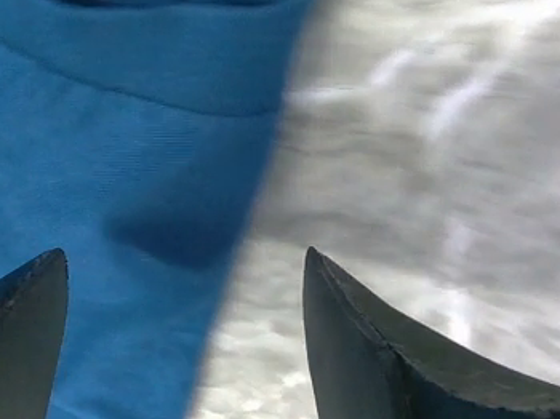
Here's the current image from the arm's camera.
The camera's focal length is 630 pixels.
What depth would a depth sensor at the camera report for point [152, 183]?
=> Around 6.2 inches
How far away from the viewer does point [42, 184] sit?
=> Around 6.3 inches
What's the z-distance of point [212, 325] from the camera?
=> Around 7.2 inches
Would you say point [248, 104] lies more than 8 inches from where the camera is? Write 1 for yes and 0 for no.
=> 0
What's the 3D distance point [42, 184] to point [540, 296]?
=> Around 5.0 inches
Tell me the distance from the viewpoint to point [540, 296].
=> Around 6.3 inches
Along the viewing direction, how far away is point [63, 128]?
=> Around 5.9 inches
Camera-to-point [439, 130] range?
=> Around 5.5 inches
